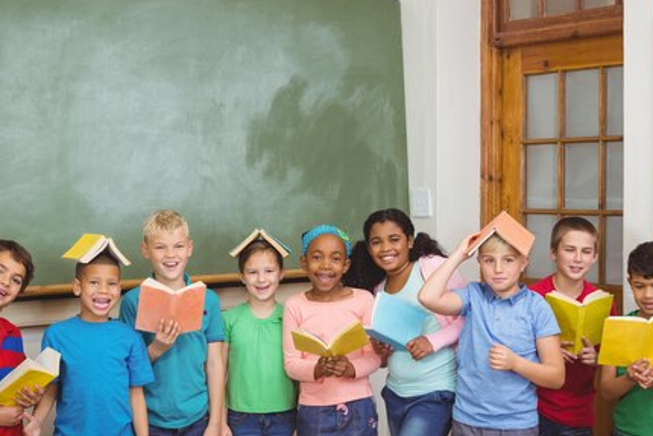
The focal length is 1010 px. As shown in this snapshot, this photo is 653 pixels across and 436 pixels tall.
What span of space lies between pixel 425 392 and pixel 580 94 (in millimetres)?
1505

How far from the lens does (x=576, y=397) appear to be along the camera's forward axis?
298 cm

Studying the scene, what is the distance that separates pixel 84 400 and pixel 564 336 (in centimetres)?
135

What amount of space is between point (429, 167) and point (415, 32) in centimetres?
56

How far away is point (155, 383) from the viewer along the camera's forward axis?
117 inches

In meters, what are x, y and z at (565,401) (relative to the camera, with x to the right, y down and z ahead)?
(0.71, 0.54, 2.97)

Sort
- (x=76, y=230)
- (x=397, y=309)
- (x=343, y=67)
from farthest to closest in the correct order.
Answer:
1. (x=343, y=67)
2. (x=76, y=230)
3. (x=397, y=309)

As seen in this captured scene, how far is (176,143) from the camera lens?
3559mm

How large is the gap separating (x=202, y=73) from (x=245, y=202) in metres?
0.49

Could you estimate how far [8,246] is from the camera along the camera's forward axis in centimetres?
279

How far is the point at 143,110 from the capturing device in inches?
137

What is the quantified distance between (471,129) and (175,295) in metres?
1.79

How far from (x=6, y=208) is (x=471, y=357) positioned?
1.52 metres

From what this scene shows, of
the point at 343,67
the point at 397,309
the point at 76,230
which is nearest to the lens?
the point at 397,309

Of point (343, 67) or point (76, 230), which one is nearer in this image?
point (76, 230)

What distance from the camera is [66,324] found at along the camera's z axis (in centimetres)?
282

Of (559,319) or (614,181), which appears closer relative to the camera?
(559,319)

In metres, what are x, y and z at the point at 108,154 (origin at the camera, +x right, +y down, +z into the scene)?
(-0.73, -0.21, 3.41)

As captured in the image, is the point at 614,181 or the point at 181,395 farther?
the point at 614,181

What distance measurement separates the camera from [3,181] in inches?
126

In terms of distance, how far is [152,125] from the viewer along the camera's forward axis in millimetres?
3509

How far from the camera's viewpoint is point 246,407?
3014mm

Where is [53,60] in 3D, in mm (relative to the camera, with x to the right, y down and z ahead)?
(-883, -512, 3308)
